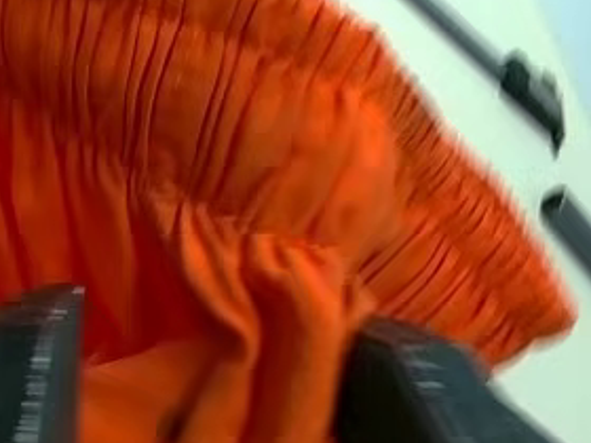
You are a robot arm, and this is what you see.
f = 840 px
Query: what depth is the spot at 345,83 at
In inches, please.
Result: The z-distance from the camera to the spot at 345,83 is 4.4 inches.
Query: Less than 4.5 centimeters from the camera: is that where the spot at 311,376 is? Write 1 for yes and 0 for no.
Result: 0
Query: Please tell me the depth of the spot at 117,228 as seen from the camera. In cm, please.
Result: In this image, the depth of the spot at 117,228 is roughly 11.6 centimeters.
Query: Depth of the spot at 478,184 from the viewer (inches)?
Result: Measured from the camera, the spot at 478,184 is 4.6 inches away.
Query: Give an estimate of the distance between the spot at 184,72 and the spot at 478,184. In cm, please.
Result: In the real scene, the spot at 184,72 and the spot at 478,184 are separated by 4.2 centimeters, point to point.
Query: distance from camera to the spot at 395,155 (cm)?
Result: Measured from the camera, the spot at 395,155 is 11.4 centimeters away.
